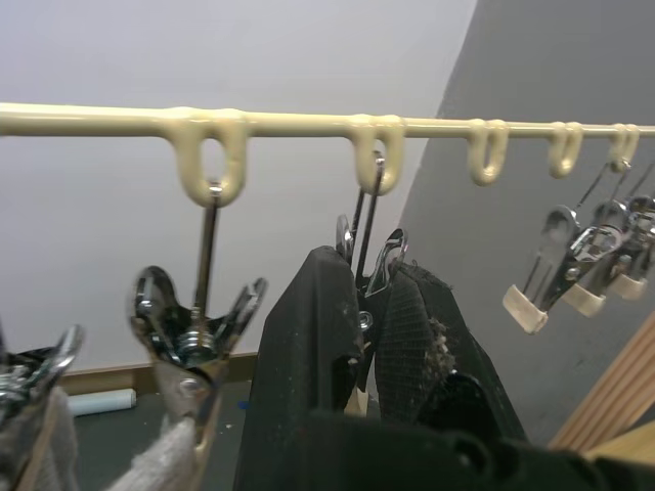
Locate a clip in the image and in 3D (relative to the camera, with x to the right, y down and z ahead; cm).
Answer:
(386, 262), at (1.5, 0.4, 10.2)

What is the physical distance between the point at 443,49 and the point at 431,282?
91.5cm

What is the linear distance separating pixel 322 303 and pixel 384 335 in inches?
0.78

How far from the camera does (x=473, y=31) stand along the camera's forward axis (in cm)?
79.8

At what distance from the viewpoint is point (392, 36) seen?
0.802 meters

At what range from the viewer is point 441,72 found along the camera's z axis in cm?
87.7

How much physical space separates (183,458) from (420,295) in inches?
3.69

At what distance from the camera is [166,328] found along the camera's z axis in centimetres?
12.3

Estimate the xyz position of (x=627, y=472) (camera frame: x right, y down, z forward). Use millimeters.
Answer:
(36, 27, 48)

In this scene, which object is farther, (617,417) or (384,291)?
(617,417)

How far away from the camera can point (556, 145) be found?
161mm

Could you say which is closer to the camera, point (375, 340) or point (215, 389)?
point (375, 340)

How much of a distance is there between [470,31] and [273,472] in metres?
0.930

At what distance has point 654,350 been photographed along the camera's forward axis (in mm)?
409

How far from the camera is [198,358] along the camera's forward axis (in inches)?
4.83

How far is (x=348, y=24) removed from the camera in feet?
2.487

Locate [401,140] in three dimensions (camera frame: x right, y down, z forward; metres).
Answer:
(0.021, -0.030, 0.115)

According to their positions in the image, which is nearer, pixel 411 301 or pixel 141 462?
pixel 411 301
